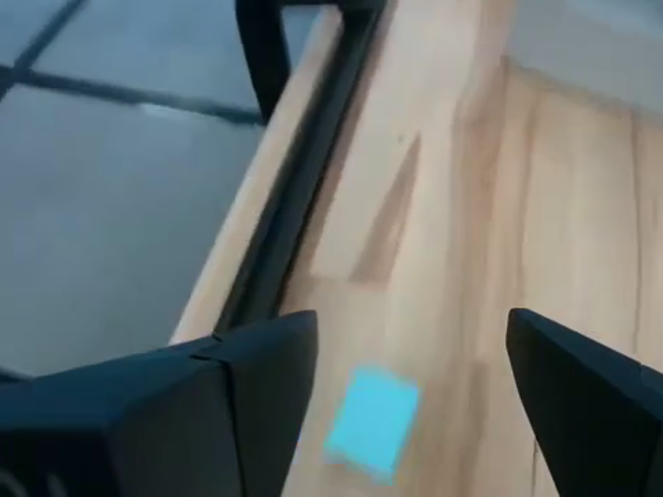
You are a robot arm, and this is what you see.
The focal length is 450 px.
<question>So if I just push forward from here, do I pass within 5 cm of the cyan block at pixel (365, 441)?
Options: No | Yes</question>
<answer>No</answer>
